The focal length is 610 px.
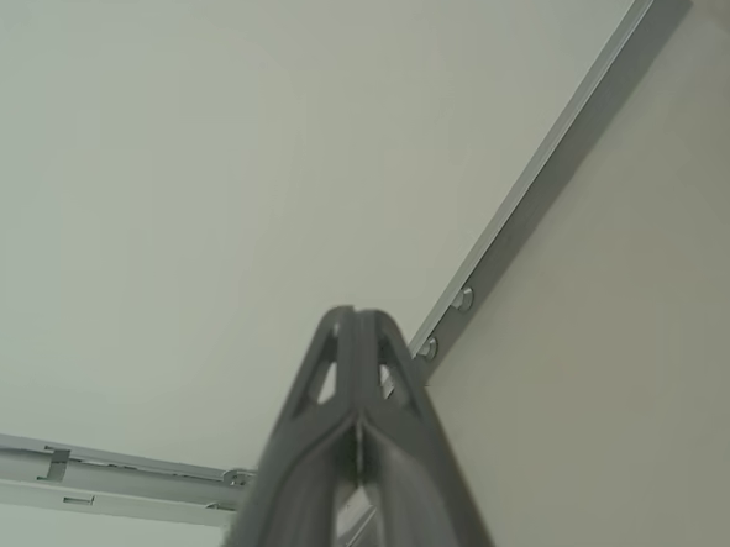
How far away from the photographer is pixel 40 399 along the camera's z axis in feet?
2.60

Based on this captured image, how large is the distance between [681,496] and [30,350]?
0.73 metres

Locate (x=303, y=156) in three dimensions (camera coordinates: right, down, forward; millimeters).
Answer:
(-68, -130, 668)

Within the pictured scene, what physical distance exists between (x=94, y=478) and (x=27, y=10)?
621mm

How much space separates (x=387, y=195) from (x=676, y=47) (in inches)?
13.96

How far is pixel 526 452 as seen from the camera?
2.353ft

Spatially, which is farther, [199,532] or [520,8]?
[199,532]

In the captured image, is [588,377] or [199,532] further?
[199,532]

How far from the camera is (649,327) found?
0.61 metres

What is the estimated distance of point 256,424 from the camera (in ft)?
2.94

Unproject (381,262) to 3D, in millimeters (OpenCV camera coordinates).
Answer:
(21, -14, 772)

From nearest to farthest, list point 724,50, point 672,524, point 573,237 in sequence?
point 672,524, point 724,50, point 573,237

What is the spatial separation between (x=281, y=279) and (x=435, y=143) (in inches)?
9.83

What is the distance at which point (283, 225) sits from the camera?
71.3 cm

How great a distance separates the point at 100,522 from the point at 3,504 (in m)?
0.12

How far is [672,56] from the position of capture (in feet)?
2.22

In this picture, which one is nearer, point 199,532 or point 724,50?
point 724,50

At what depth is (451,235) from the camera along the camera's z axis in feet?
2.52

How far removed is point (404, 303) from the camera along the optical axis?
2.675 ft

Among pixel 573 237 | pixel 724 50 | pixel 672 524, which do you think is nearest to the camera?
pixel 672 524

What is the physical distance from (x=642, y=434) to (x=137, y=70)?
60.0cm

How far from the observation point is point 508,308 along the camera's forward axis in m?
0.82

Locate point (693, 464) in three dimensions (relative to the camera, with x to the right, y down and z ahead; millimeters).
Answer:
(284, 166, 533)
